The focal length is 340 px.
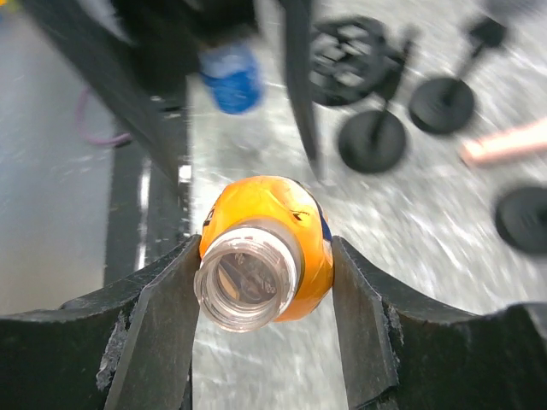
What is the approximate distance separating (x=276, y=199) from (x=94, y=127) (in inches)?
20.27

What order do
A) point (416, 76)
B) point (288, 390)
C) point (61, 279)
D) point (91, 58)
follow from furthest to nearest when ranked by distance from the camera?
point (416, 76) → point (61, 279) → point (288, 390) → point (91, 58)

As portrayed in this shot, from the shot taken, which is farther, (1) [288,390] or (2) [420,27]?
(2) [420,27]

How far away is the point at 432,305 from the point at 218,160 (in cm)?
46.2

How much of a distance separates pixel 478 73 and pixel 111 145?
1.993 ft

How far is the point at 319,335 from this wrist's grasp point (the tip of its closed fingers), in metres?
0.312

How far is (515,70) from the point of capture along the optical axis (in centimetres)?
55.4

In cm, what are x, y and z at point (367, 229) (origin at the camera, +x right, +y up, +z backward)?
(12.1, -3.6, -46.5)

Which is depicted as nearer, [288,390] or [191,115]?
[288,390]

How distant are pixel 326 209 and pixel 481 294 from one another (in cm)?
22.8

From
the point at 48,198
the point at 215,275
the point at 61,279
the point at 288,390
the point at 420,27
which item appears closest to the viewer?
the point at 215,275

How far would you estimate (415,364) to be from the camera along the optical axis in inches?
2.13

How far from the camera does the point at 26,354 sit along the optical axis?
0.162 feet

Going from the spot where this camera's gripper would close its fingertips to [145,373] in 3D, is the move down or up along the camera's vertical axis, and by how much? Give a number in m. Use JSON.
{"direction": "down", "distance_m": 0.024}

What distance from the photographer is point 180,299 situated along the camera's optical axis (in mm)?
109

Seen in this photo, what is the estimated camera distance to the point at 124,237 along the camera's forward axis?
46.8cm

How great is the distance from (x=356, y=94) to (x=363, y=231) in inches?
7.74

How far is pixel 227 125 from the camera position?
1.746 ft

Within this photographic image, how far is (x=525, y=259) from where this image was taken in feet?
1.456

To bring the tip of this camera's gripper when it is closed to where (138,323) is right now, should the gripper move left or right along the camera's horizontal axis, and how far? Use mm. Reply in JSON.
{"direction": "left", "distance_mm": 28}

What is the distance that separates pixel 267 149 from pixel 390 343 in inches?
18.33

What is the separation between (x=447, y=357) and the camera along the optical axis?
0.048 m

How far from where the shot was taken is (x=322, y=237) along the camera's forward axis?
133mm

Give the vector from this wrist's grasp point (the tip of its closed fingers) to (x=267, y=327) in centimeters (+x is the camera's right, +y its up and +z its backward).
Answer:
(-1.1, -13.9, -27.5)

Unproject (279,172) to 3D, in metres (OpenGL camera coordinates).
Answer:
(0.000, 0.045, -0.500)

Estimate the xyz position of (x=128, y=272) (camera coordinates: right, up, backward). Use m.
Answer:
(-0.203, -0.094, -0.450)

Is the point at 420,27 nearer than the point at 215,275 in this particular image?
No
